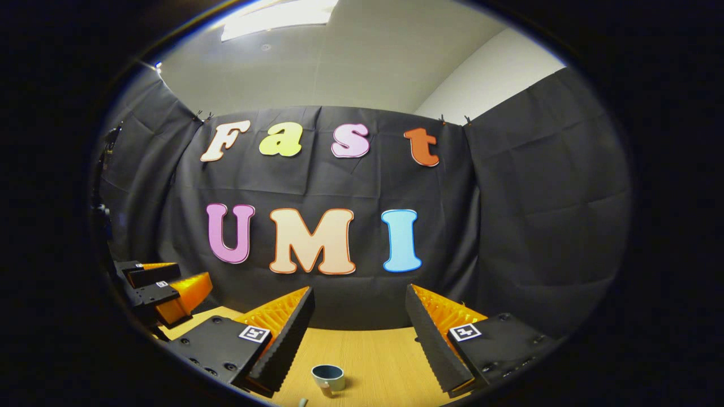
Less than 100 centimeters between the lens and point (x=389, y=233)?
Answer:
Yep
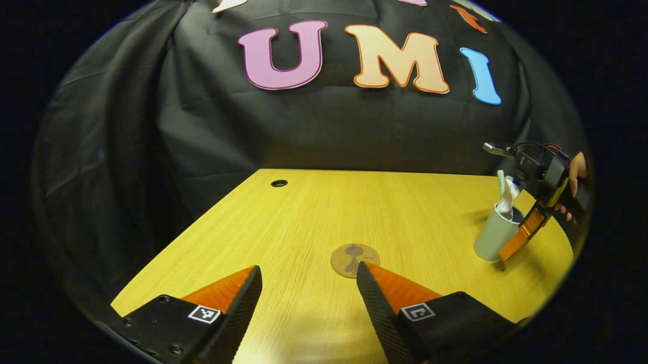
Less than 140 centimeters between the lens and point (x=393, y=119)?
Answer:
Yep
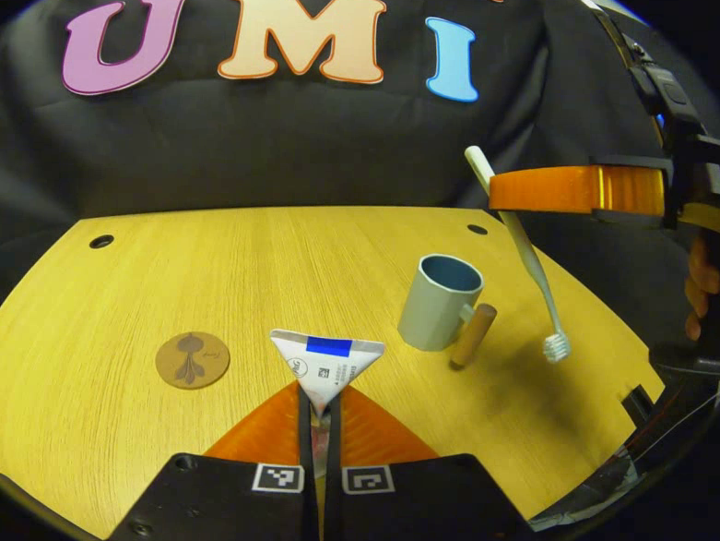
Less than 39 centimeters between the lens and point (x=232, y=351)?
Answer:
Yep
